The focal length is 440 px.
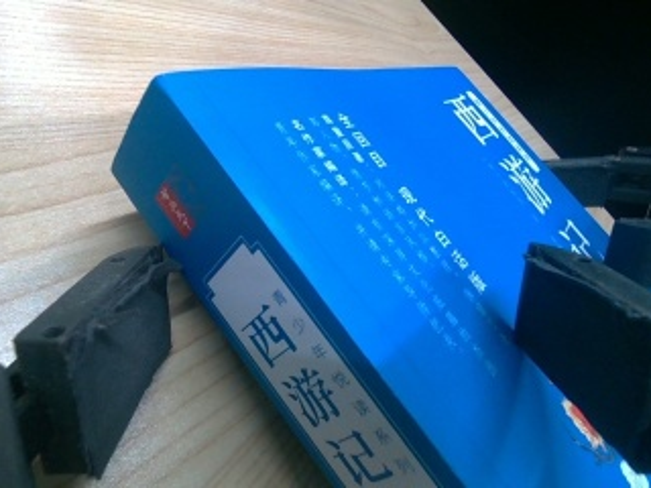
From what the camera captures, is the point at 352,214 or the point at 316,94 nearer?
the point at 352,214

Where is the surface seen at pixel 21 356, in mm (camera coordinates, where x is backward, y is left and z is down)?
(-54, 39, 15)

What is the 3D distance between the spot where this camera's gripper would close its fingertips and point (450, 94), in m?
0.104

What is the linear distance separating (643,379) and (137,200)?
8.9cm

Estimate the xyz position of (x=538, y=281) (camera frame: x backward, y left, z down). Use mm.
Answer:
(-87, -41, 7)

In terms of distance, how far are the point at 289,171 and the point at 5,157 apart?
70mm

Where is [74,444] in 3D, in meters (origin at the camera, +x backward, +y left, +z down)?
(-0.059, 0.035, 0.028)

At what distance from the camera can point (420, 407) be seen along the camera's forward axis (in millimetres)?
75

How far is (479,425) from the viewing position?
74 millimetres

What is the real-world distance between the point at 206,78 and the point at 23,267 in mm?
56

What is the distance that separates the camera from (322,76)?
118 mm

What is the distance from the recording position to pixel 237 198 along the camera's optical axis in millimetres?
78

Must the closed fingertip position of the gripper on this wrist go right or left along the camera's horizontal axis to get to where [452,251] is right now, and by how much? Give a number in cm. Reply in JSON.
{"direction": "right", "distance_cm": 2.7}

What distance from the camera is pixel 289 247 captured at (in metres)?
0.077

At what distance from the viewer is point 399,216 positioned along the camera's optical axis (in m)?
0.097

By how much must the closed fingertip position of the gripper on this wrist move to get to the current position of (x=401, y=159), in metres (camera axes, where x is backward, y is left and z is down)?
(-0.006, -0.018, -0.030)

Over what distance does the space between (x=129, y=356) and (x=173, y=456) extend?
32mm

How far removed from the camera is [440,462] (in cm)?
7.3

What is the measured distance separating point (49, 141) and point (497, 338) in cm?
11.6

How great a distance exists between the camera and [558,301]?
0.268 feet

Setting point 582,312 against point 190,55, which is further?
point 190,55

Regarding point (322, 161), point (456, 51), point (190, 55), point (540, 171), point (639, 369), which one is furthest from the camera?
point (456, 51)

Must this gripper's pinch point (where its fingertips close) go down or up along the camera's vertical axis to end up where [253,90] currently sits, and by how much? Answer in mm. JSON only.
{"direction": "up", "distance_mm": 41}

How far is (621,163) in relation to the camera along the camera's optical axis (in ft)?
0.710

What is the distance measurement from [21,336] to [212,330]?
57 mm

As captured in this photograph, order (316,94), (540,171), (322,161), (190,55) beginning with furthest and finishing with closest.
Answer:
(540,171) > (190,55) > (316,94) > (322,161)
